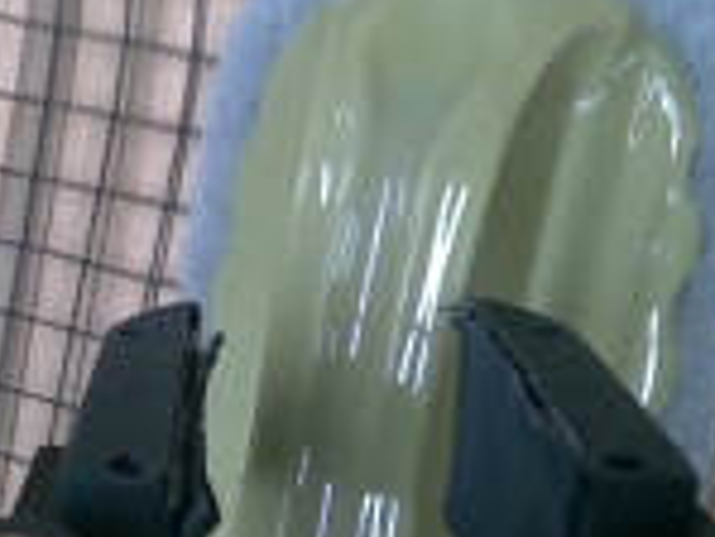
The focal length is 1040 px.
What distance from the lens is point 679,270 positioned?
113 mm

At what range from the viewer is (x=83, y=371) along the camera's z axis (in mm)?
184

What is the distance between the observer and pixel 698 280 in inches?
4.70

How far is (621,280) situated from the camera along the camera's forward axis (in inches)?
4.34

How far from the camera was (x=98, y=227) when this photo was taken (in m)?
0.18

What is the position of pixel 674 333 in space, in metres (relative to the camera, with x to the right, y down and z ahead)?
(0.033, 0.007, 0.116)

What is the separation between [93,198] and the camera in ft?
0.60

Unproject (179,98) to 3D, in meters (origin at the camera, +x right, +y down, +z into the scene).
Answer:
(-0.031, -0.029, 0.178)

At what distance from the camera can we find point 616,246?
0.11 m

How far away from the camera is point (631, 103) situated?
4.30 inches

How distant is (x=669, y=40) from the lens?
4.57 inches
